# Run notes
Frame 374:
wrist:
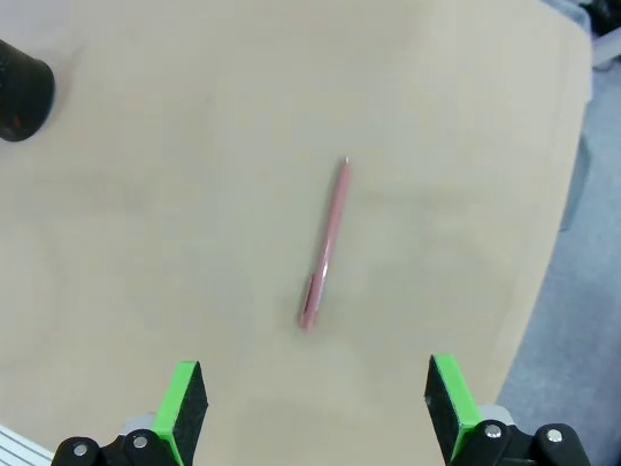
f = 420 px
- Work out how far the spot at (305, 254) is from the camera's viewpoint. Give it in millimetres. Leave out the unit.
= 336
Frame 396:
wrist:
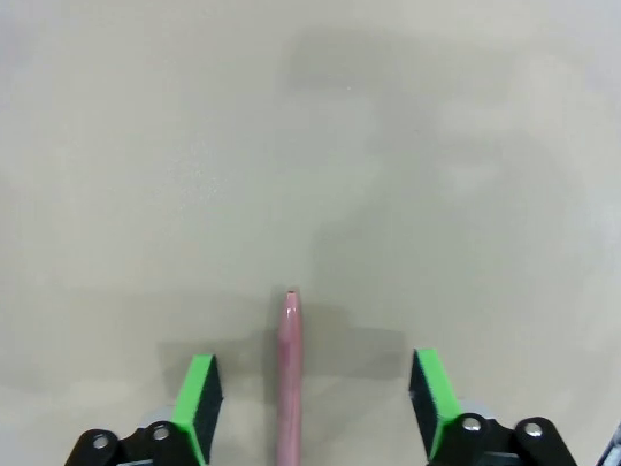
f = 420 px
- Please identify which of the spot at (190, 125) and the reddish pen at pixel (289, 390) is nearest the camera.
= spot at (190, 125)
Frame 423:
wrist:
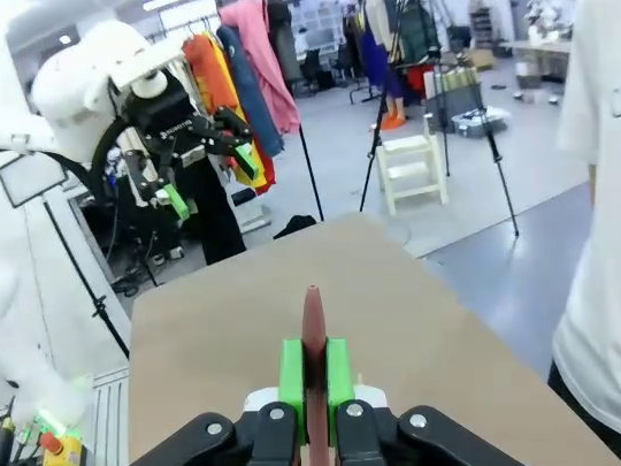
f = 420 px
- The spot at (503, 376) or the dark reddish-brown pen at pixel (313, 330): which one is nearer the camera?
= dark reddish-brown pen at pixel (313, 330)
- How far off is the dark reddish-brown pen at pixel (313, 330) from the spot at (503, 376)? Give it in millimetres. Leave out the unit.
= 495
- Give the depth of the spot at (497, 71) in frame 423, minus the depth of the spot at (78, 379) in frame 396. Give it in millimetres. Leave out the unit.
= 6088
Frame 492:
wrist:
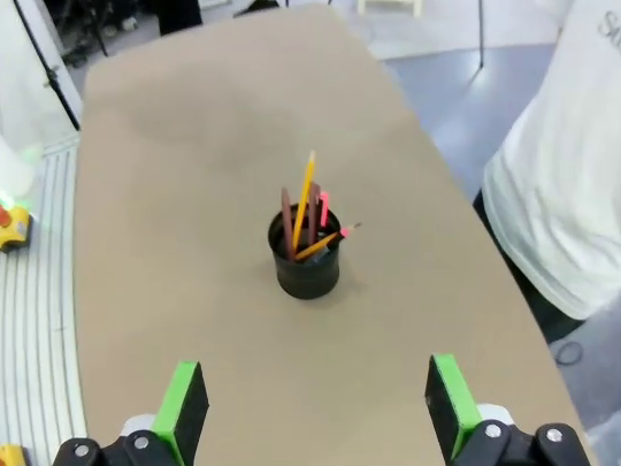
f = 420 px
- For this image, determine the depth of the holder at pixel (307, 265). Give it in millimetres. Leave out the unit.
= 451
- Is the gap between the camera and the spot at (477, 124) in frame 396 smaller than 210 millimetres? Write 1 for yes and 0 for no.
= 1
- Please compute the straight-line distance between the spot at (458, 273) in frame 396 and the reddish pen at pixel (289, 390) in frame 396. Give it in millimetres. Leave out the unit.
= 79
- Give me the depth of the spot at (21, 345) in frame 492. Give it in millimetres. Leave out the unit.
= 638
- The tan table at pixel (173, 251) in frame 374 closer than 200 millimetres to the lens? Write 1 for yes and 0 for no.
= 0
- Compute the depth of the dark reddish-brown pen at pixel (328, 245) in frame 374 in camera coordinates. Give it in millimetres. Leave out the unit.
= 333
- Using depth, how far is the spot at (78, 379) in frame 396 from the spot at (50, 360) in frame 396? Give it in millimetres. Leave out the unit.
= 15
